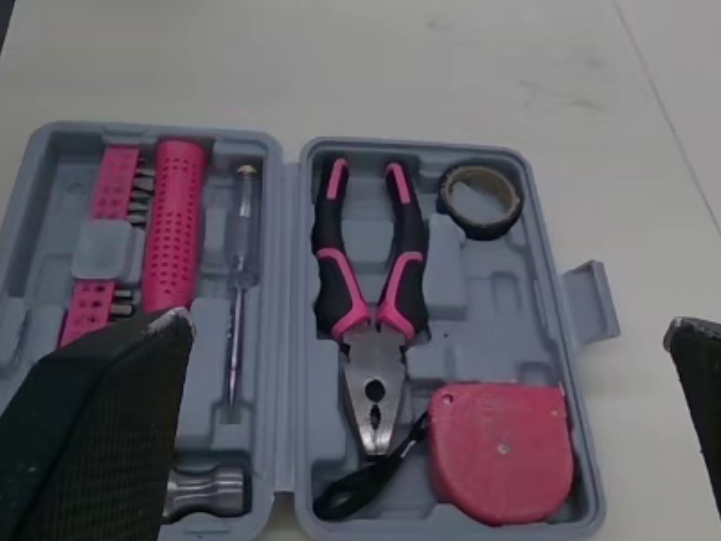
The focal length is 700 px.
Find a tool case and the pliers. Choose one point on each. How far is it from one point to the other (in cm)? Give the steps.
Tool case: pixel (511, 320), depth ≈ 31.7 cm
Pliers: pixel (374, 342), depth ≈ 29.6 cm
Offset in the image plane ≈ 6.2 cm
Depth offset = 31.7 − 29.6 = 2.1 cm
Total distance = √(offset in the image plane² + depth offset²) = √(6.2² + 2.1²) = 6.5 cm
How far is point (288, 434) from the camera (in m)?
0.27
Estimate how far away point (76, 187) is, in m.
0.33
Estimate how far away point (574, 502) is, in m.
0.27
